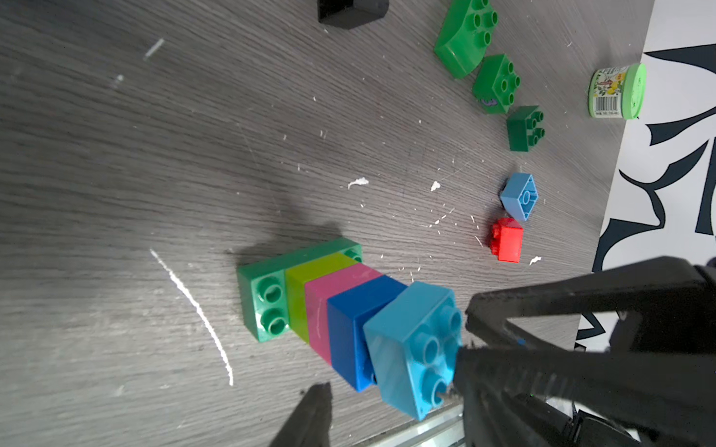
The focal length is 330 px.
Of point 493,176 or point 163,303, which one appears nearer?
point 163,303

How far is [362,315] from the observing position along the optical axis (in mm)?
121

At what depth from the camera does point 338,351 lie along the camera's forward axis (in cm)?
13.1

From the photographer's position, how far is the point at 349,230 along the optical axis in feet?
0.680

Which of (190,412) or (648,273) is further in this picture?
(190,412)

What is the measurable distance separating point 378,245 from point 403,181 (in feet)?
0.151

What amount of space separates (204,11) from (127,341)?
0.431ft

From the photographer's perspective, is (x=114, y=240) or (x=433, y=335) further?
(x=114, y=240)

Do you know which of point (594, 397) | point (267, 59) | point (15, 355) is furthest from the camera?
point (267, 59)

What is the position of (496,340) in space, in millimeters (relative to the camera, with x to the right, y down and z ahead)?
(57, 45, 128)

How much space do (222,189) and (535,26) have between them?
32.4 centimetres

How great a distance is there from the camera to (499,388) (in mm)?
96

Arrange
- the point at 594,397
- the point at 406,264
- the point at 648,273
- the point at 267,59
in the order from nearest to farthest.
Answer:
the point at 594,397, the point at 648,273, the point at 267,59, the point at 406,264

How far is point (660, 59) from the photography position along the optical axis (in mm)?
584

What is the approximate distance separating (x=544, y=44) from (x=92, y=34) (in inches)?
14.36

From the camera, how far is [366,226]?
21.5 cm

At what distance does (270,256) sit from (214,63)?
0.288ft

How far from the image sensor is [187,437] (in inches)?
6.71

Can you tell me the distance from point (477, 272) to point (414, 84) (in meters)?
0.184

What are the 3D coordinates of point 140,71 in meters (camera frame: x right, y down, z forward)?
(-0.081, -0.054, 0.133)

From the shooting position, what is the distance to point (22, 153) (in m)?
0.120

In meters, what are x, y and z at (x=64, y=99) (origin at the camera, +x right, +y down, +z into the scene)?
(-0.099, -0.040, 0.123)

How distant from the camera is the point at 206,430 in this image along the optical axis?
17.6 cm
